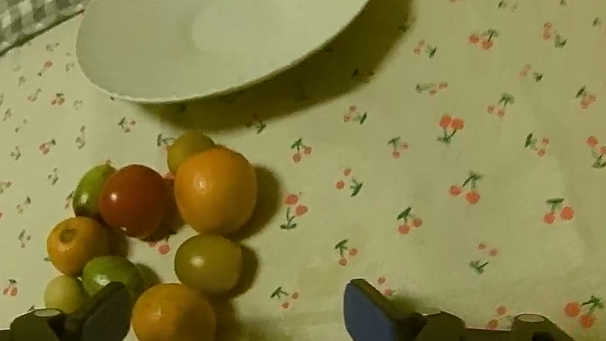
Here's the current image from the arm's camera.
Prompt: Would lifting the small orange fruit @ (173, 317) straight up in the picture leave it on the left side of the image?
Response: yes

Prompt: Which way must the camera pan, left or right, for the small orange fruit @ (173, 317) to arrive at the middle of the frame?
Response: left

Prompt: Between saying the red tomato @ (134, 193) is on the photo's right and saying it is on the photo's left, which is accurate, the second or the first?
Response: the second

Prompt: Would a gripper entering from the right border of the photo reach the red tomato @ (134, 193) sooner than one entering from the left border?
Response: no

